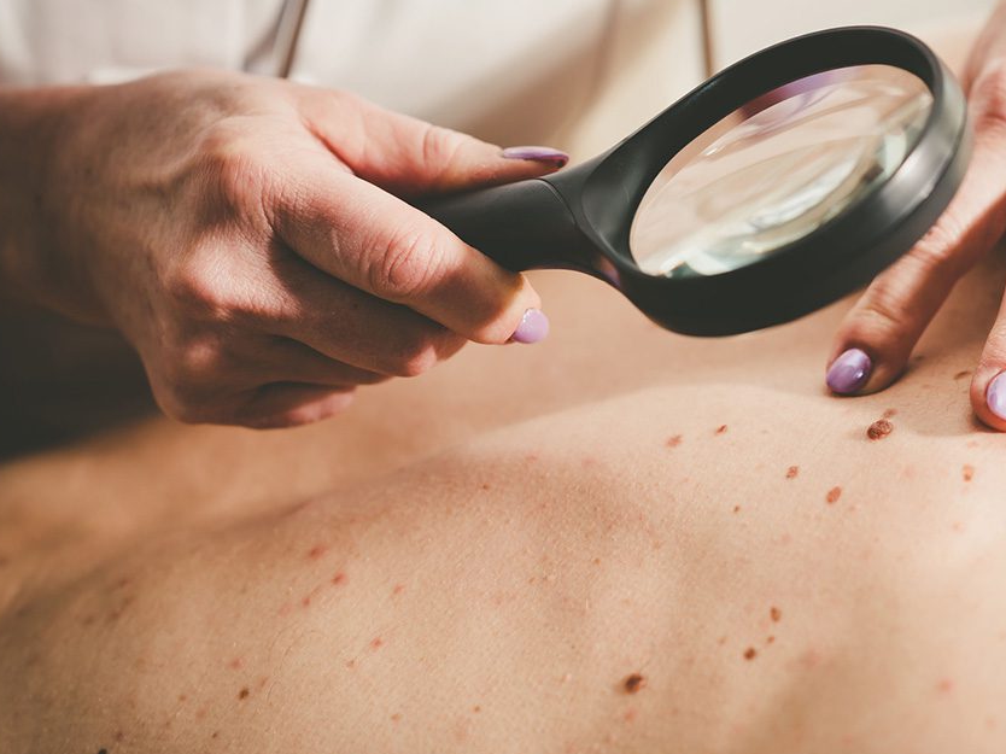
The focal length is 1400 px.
lens-to-magnifying glass at (748,187) distance = 35.2 centimetres
the black magnifier rim at (809,253) depth from viewpoint = 30.4 centimetres
the magnifying glass lens at (779,169) z distance from camera = 35.4 centimetres
distance camera to the spot at pixel (245,11) = 52.8 centimetres
the spot at pixel (82,206) camera depth = 43.1 centimetres
greater camera distance (the spot at pixel (293,161), the spot at pixel (81,340)) = the spot at pixel (81,340)
